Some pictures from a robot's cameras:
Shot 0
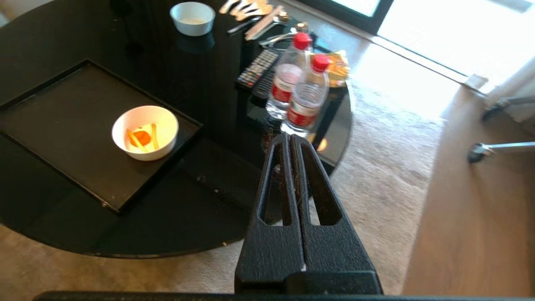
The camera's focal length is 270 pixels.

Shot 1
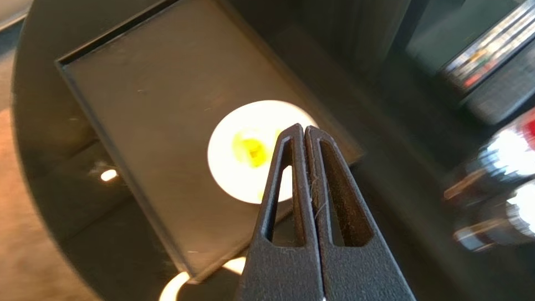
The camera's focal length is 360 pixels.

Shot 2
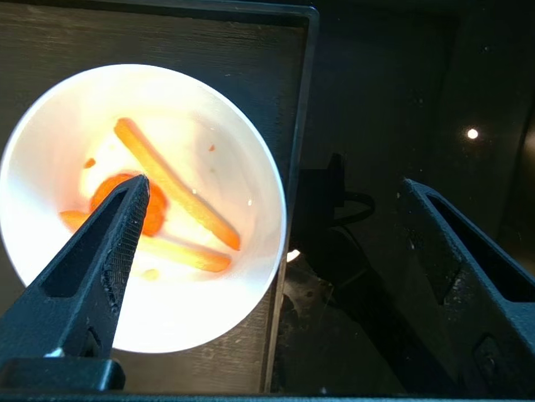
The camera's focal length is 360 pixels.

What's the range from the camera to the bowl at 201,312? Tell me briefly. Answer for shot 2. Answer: Roughly 6.4 in.
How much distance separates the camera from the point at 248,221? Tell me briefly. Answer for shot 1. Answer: The depth is 16.1 in.
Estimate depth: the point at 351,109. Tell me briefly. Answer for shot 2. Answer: Roughly 7.2 in.
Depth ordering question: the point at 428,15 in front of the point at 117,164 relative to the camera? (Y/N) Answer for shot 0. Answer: N
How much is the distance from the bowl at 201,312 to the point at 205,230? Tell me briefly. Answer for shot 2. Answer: About 1.7 in.
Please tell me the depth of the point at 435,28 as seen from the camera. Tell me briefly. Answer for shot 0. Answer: About 66.6 in from the camera.
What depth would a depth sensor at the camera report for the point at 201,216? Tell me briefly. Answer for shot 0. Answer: I'd estimate 19.3 in.
